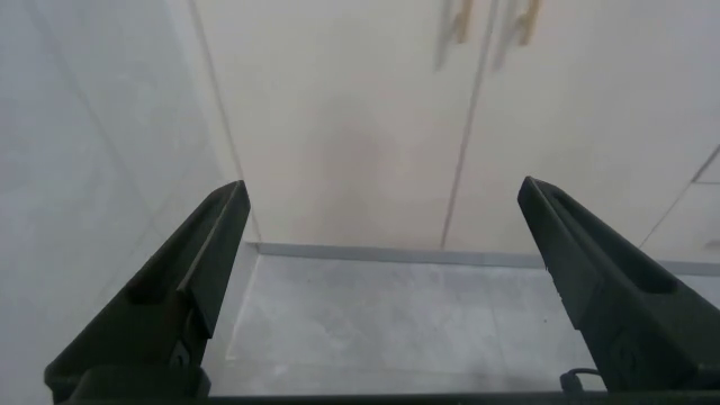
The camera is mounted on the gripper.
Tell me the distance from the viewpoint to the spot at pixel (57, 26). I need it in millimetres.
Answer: 324
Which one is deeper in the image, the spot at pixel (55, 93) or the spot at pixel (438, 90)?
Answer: spot at pixel (438, 90)
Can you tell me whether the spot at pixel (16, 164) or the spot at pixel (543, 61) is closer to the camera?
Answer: spot at pixel (16, 164)
